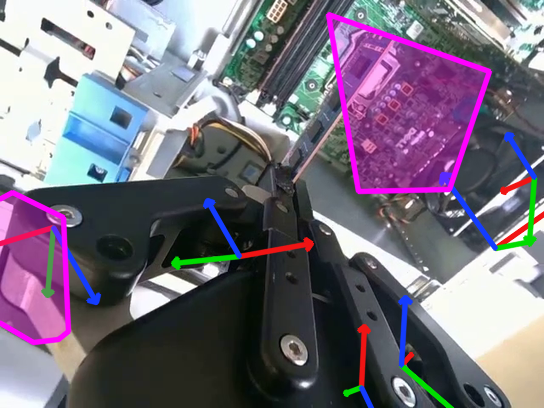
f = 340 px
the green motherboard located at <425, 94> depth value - 349 mm
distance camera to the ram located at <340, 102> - 152 mm
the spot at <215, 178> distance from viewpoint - 113 mm
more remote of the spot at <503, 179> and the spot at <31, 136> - The spot at <503, 179>
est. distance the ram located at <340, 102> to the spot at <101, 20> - 138 mm
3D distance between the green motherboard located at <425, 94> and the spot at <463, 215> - 149 mm
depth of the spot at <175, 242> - 102 mm
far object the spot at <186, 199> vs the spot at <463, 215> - The spot at <463, 215>
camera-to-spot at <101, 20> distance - 181 mm
